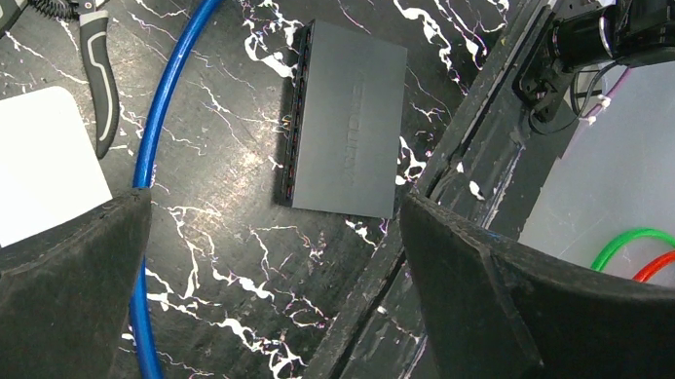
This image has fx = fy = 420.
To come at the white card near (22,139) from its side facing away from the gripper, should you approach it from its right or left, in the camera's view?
Left.
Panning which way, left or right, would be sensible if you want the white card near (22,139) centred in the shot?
Left.
